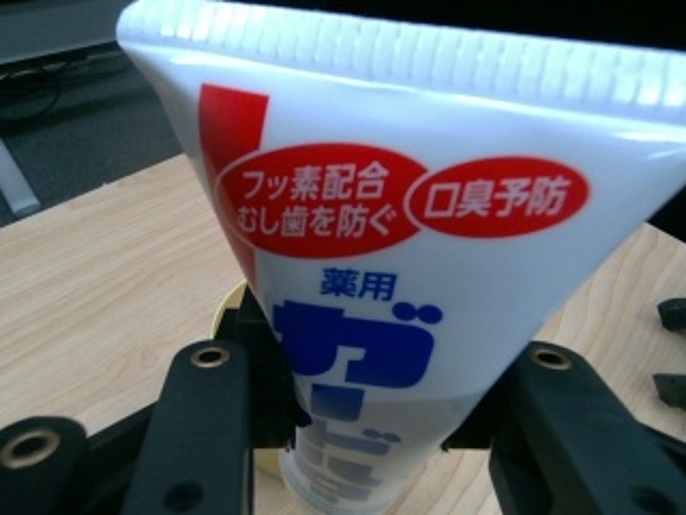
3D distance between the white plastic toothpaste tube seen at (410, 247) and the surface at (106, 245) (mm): 354
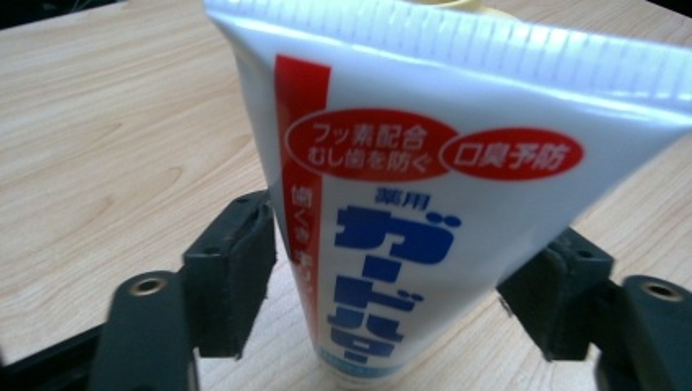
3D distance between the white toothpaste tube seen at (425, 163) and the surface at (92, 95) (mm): 302
